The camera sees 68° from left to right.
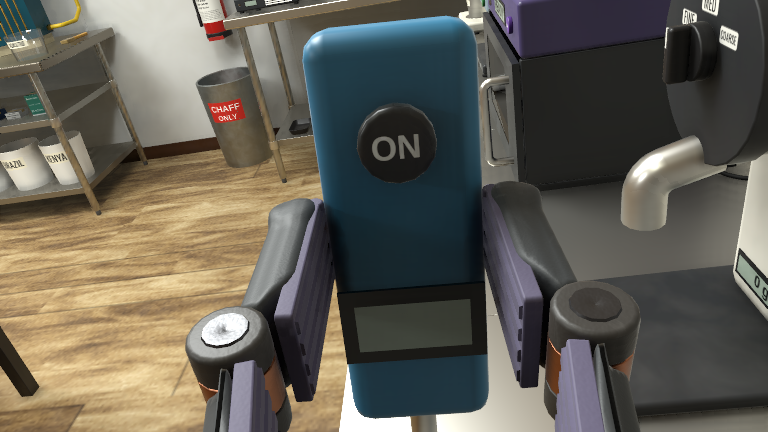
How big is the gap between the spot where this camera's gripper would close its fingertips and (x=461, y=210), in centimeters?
1.9

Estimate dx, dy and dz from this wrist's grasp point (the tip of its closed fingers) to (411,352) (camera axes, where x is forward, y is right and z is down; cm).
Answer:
(1.8, 0.2, 2.5)

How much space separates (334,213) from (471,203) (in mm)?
34

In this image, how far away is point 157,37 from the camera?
345.1 centimetres

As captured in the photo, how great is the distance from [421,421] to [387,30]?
0.115 meters

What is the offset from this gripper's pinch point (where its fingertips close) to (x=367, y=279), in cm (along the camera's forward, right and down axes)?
(1.0, -1.0, 0.5)

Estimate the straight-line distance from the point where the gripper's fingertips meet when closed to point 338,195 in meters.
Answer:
0.023

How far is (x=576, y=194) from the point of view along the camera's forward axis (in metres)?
0.780

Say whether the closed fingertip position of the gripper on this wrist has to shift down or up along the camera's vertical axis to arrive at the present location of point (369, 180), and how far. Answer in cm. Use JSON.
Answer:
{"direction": "up", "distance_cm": 2.0}

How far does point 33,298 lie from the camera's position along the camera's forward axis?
2.545m

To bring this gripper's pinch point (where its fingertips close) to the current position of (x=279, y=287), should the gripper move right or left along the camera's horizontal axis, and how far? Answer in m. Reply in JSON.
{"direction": "left", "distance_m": 0.026}

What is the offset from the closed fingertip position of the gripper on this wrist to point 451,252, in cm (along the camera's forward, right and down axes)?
(0.7, 1.1, -0.2)

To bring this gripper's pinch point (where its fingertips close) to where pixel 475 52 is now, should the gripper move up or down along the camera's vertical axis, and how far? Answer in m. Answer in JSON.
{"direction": "up", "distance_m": 0.048}

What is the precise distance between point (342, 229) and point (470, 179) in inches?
1.32

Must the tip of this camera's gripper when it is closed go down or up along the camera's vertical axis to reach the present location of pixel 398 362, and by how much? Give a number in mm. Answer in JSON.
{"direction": "down", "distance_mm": 29}

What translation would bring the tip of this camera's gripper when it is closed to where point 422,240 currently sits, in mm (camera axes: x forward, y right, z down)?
(6, 4, -5)

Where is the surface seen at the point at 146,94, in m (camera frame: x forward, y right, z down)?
(3.635, -1.513, -0.774)

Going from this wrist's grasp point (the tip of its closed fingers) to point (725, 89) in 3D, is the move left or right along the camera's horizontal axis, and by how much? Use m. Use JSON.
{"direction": "right", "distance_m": 0.220}

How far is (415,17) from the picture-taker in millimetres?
3333

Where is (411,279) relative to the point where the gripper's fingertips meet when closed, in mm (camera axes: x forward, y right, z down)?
(10, 2, 5)
